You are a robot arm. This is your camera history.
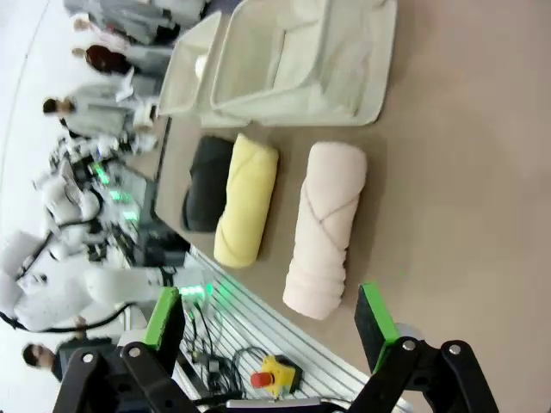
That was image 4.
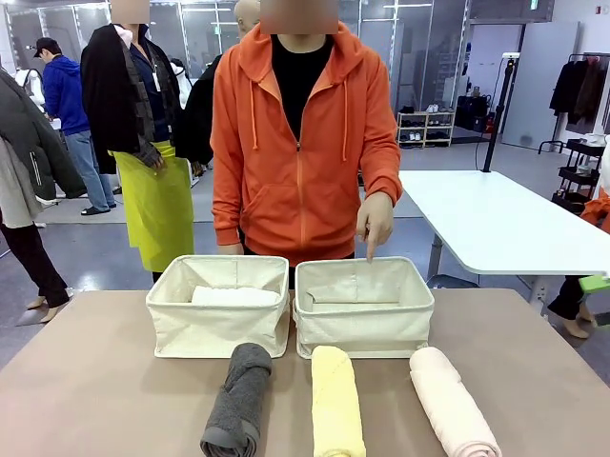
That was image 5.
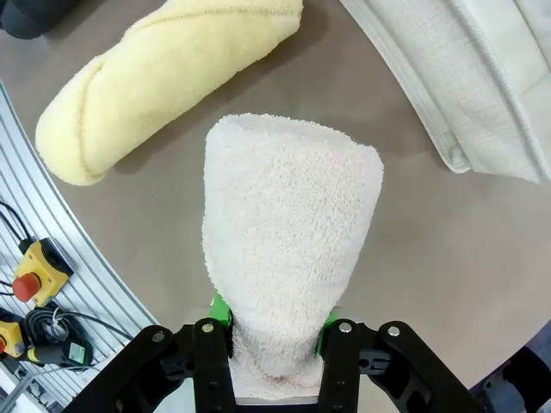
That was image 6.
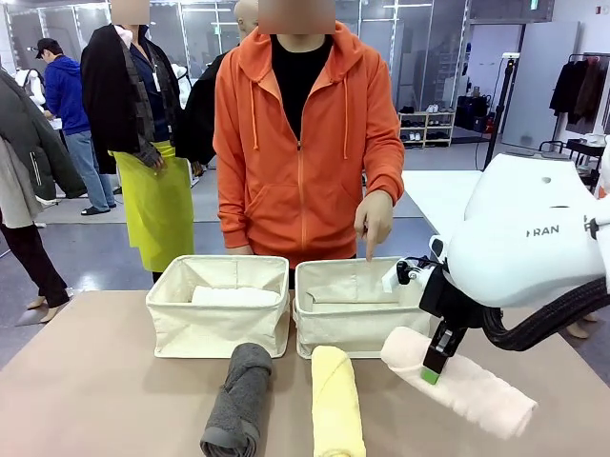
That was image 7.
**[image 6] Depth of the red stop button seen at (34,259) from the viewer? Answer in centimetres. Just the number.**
37.2

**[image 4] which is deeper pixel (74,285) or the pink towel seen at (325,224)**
pixel (74,285)

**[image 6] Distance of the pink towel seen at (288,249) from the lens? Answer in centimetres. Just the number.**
9.8

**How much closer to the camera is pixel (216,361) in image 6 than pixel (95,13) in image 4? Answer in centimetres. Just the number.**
182.7

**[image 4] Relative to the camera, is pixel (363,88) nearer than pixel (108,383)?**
No.

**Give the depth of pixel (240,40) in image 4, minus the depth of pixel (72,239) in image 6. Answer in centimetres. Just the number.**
10.0

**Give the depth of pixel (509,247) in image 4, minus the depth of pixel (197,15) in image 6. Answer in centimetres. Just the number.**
7.9

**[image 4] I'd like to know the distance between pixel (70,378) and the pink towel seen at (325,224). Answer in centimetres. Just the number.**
31.8

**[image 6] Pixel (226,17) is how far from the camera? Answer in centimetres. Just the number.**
16.8

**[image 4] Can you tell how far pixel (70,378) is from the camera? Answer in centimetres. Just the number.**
6.9

